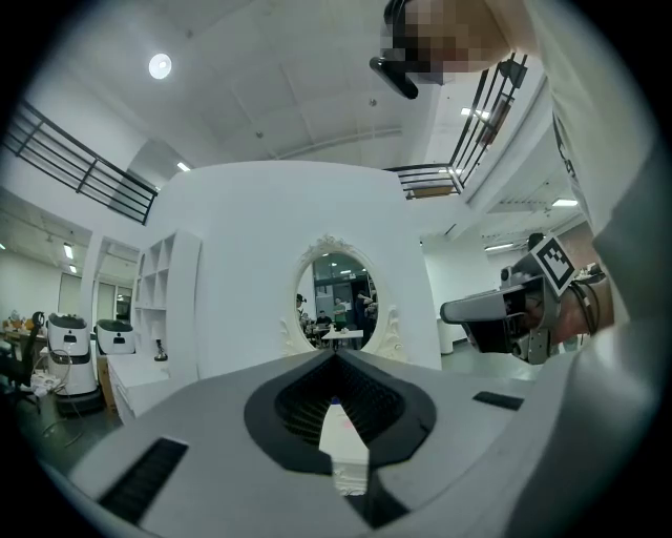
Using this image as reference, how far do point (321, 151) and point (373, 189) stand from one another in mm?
4555

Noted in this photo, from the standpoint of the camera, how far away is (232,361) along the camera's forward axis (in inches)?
34.54

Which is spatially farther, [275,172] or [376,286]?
[275,172]

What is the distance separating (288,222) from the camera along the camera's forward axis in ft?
3.346

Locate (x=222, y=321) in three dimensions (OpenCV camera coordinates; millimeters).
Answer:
(-815, 380, 962)

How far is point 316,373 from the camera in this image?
0.262ft

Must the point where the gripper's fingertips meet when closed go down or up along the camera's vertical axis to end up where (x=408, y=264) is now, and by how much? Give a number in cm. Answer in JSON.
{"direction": "up", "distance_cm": 7.3}

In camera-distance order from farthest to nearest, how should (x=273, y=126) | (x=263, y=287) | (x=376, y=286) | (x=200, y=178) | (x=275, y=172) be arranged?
(x=273, y=126) → (x=200, y=178) → (x=275, y=172) → (x=263, y=287) → (x=376, y=286)

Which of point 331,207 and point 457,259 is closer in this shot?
point 331,207

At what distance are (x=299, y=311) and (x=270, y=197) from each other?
2.903 feet

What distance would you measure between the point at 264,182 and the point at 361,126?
4274mm

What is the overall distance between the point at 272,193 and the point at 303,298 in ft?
2.760

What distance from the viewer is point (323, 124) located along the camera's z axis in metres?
3.434

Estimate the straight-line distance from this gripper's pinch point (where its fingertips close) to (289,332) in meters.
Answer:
0.803

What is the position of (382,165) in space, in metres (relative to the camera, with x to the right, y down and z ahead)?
(1.634, -3.604, 4.886)

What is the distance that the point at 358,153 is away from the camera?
4.437 metres

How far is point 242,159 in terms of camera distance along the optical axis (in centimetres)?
386.1

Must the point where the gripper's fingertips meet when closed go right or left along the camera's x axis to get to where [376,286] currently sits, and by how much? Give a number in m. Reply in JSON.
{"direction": "right", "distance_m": 0.197}

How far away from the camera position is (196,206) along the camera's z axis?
53.61 inches

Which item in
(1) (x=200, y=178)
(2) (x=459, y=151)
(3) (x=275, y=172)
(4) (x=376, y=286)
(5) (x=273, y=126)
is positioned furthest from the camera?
(5) (x=273, y=126)

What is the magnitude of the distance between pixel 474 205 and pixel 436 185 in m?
0.823

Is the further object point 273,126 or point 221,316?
point 273,126

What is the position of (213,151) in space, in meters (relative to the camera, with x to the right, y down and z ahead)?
(-3.468, -3.298, 3.215)

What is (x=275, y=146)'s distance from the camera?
380.6 centimetres

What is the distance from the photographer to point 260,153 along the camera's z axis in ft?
12.761

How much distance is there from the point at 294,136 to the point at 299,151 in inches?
21.12

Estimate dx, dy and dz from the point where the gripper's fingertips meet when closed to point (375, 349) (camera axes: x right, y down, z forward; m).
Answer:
(0.182, 0.342, 0.599)
